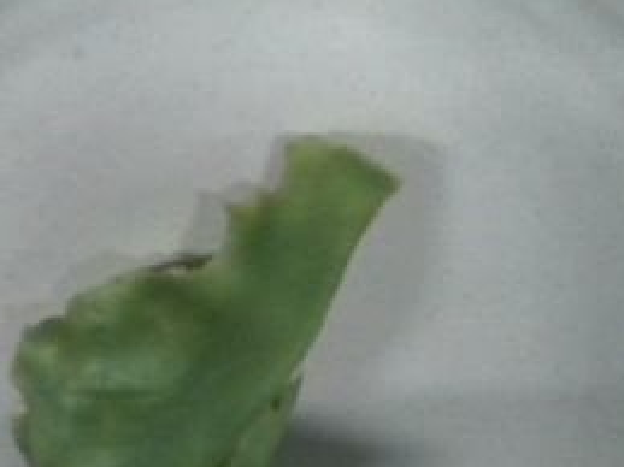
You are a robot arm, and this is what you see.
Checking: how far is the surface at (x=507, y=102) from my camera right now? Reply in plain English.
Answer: The distance from the camera to the surface at (x=507, y=102) is 13.8 cm.
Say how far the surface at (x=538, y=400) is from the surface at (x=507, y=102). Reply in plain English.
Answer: The real-world distance between the surface at (x=538, y=400) and the surface at (x=507, y=102) is approximately 5.3 cm.
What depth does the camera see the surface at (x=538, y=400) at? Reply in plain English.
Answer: In this image, the depth of the surface at (x=538, y=400) is roughly 16.2 cm.
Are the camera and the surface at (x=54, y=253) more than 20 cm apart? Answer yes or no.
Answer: No
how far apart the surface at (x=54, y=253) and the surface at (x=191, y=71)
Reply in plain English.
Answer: The estimated distance from the surface at (x=191, y=71) to the surface at (x=54, y=253) is 3.8 cm.
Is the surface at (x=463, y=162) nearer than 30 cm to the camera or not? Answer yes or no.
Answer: Yes
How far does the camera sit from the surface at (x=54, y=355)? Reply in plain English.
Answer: The scene depth at the surface at (x=54, y=355) is 13.2 cm.
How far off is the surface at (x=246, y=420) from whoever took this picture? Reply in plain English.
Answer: From the viewpoint of this photo, the surface at (x=246, y=420) is 13.9 cm away.
